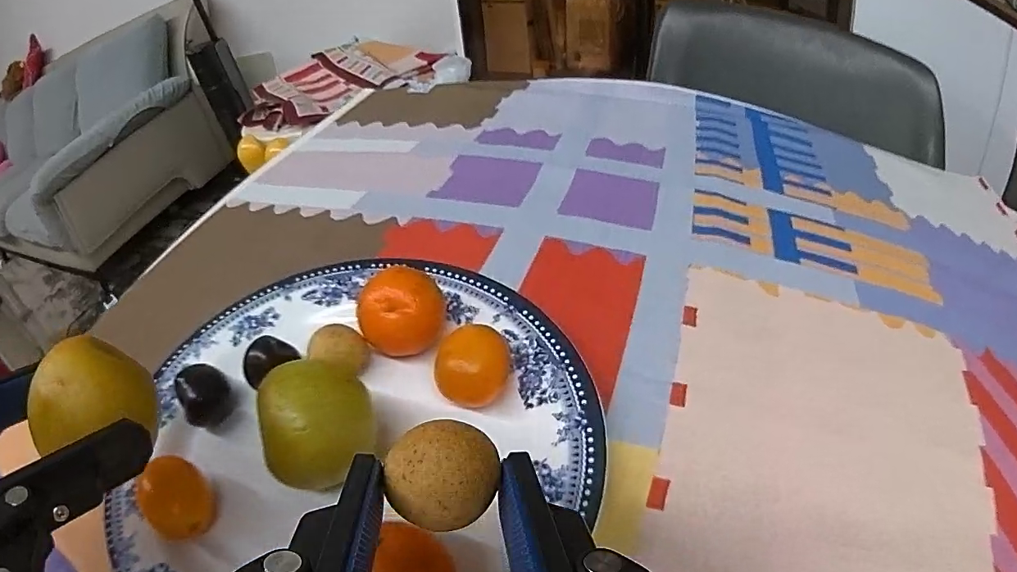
Starting at the orange at <402, 306> in the picture, which direction, left or right, leads horizontally to the large yellow-green fruit at <88, 383>?
Left

If the robot visits the orange at <402, 306> first and then the large yellow-green fruit at <88, 383>, which way does it travel between them, right or left?
Left

